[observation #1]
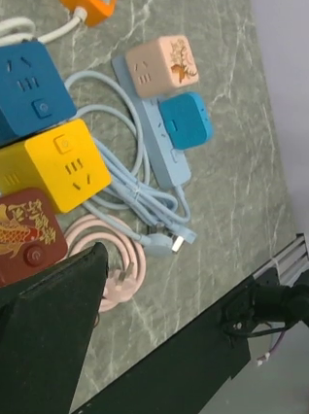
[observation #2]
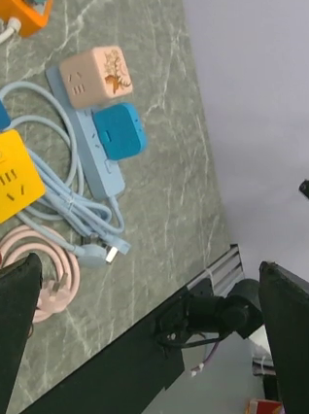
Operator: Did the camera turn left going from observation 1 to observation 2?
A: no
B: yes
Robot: A
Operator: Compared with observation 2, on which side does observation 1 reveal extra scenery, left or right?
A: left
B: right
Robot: A
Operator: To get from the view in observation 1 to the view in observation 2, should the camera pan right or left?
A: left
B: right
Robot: B
